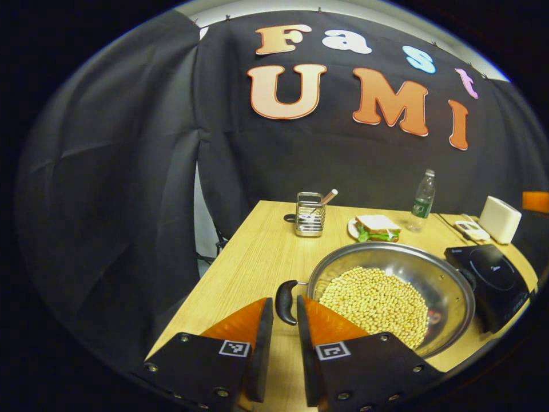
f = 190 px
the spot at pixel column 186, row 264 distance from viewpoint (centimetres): 67.3
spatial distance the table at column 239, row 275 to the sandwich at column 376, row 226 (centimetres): 36.1
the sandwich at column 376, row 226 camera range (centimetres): 42.3
